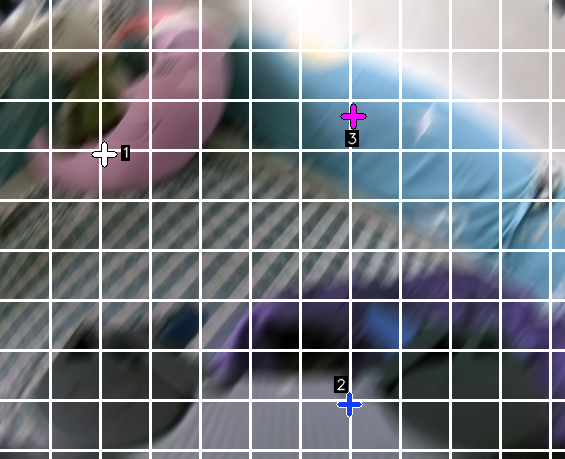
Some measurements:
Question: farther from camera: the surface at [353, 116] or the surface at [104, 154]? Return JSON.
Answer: {"result": "surface at [353, 116]"}

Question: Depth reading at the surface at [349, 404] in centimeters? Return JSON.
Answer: {"result_cm": 5.2}

